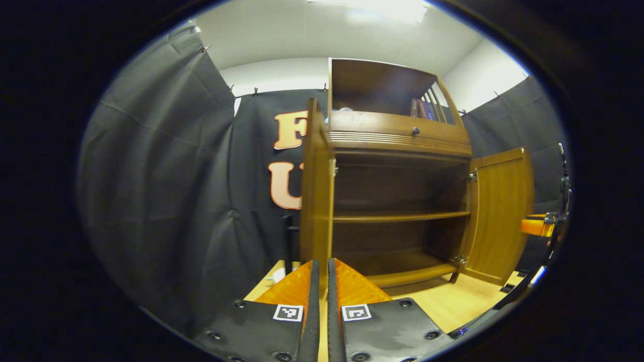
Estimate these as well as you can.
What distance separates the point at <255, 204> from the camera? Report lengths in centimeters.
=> 105.3 cm.
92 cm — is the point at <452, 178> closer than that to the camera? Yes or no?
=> Yes.
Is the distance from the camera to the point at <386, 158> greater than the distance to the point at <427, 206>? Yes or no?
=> No.
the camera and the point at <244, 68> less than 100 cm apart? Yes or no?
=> No.
